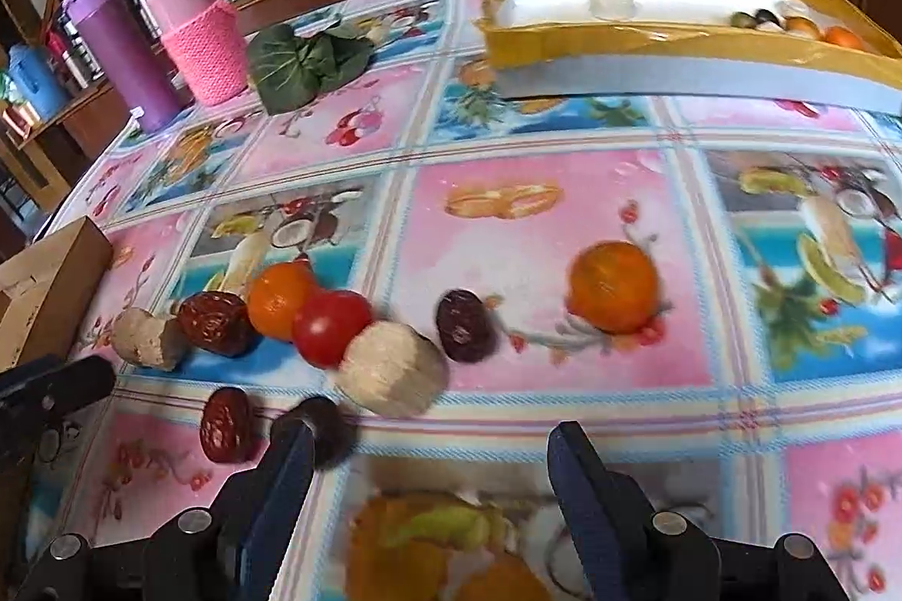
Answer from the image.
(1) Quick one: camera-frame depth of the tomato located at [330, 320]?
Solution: approx. 163mm
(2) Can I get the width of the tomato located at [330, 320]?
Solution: approx. 30mm
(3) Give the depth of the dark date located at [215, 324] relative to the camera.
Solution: approx. 185mm
